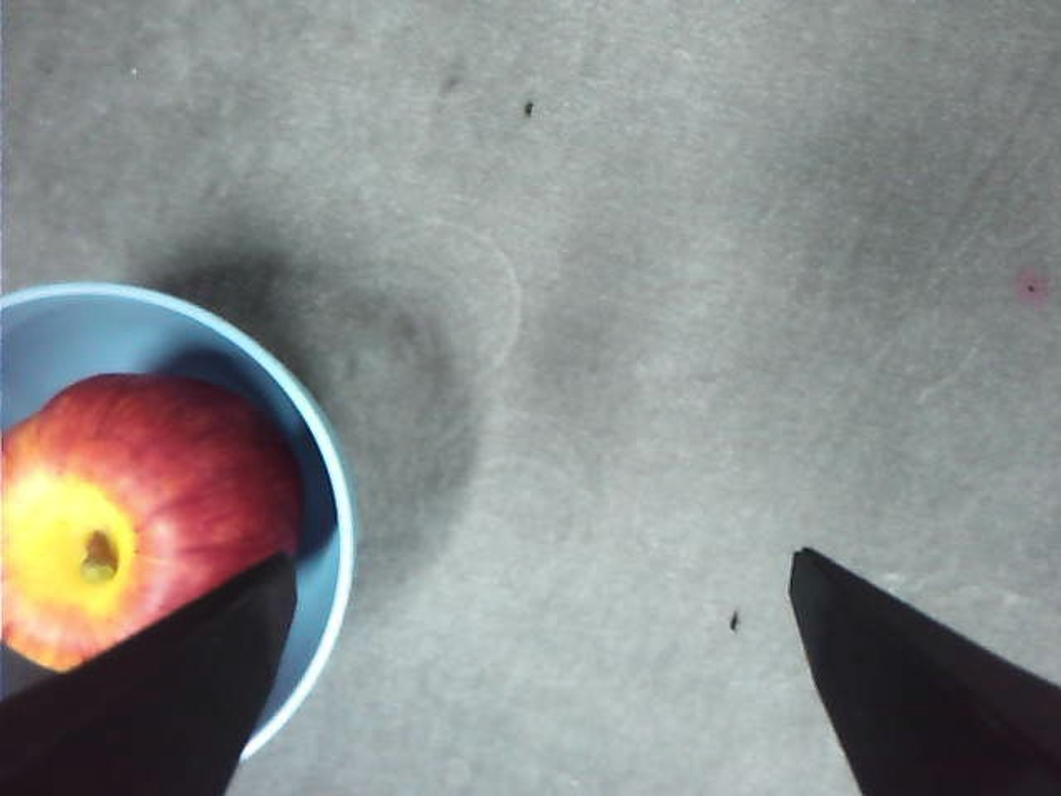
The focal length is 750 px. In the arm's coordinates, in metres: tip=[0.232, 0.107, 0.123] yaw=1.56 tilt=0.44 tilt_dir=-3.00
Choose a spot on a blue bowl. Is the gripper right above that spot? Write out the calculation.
Blue bowl: pixel (63, 332)
Spot straight below the gripper: (567, 513)
Gap right in the image ≈ -0.125 m
Gap up in the image ≈ 0.047 m
Image right, in the arm's axes = (cos(yaw), sin(yaw)) = (cos(1.56), sin(1.56)) = (0.011, 1.000)
Image up, in the arm's axes = (-sin(yaw), cos(yaw)) = (-1.000, 0.011)
Move = gap right · image right + gap up · image up = -0.125 · (0.011, 1.000) + 0.047 · (-1.000, 0.011) = (-0.048, -0.124) m
New position = tip + move = (0.232, 0.107) + (-0.048, -0.124) = (0.184, -0.017) m
Distance to move = √((-0.048)² + (-0.124)²) = 0.133 m
Lined up (within 0.02 m)? 0.133 ≥ 0.02, so no
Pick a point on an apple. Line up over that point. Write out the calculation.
Apple: pixel (153, 485)
Spot straight below the gripper: (567, 513)
Gap right in the image ≈ -0.086 m
Gap up in the image ≈ 0.011 m
Image right, in the arm's axes = (cos(yaw), sin(yaw)) = (cos(1.56), sin(1.56)) = (0.011, 1.000)
Image up, in the arm's axes = (-sin(yaw), cos(yaw)) = (-1.000, 0.011)
Move = gap right · image right + gap up · image up = -0.086 · (0.011, 1.000) + 0.011 · (-1.000, 0.011) = (-0.012, -0.086) m
New position = tip + move = (0.232, 0.107) + (-0.012, -0.086) = (0.220, 0.021) m
Distance to move = √((-0.012)² + (-0.086)²) = 0.087 m
Lined up to begin with (within 0.02 m)? 0.087 ≥ 0.02, so no
